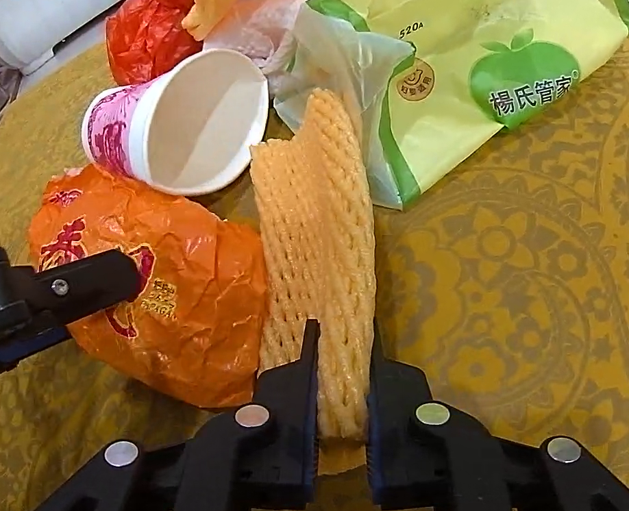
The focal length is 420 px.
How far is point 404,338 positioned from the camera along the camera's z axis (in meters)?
0.14

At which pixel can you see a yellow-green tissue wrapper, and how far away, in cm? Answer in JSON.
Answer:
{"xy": [496, 57], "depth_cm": 15.0}

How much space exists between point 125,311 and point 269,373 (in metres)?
0.07

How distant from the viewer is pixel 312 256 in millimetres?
133

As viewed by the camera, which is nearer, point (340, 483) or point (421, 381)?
point (421, 381)

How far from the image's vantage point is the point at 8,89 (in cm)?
52.2

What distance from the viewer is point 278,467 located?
6.9 centimetres

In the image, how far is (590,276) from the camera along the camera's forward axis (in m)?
0.12

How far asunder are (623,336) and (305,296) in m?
0.10

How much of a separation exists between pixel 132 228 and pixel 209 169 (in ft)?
0.14

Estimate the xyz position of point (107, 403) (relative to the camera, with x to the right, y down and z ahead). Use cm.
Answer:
(-8.8, 6.3, 15.8)

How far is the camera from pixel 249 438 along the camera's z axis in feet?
0.24

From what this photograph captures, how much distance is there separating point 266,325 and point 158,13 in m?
0.19

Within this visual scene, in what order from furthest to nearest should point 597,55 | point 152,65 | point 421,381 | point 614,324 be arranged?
point 152,65
point 597,55
point 614,324
point 421,381

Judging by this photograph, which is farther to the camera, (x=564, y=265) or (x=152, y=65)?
(x=152, y=65)

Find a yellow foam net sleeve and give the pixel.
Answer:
(318, 235)

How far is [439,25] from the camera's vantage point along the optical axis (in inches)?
5.72

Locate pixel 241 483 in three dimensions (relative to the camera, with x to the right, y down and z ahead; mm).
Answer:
(-13, 40, 65)

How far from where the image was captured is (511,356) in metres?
0.12
